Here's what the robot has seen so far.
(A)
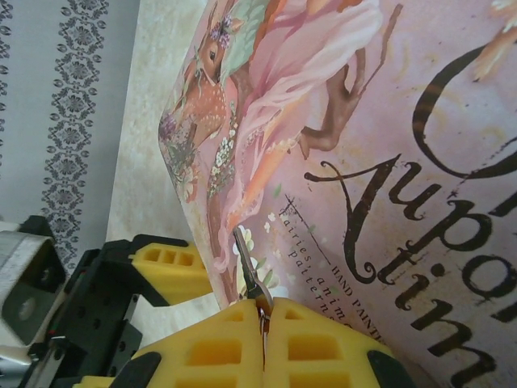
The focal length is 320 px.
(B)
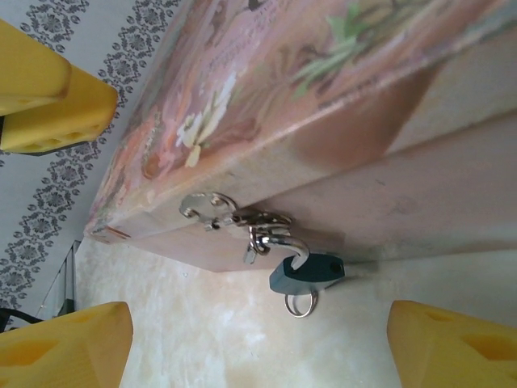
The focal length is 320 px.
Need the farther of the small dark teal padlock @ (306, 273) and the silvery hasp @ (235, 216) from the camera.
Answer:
the small dark teal padlock
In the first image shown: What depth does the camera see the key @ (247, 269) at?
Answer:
about 10.4 centimetres
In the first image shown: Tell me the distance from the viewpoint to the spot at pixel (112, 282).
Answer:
about 21.9 centimetres
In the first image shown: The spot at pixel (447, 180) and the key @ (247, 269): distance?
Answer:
about 6.4 centimetres
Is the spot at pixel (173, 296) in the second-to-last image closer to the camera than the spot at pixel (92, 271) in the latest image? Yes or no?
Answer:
yes
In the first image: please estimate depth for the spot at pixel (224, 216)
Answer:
about 13.3 centimetres
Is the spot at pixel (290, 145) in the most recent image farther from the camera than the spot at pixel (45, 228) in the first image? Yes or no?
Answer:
no
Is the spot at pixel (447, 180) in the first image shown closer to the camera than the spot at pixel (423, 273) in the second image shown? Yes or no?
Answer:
yes
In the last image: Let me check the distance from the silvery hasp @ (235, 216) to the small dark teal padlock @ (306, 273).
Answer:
about 4.5 centimetres
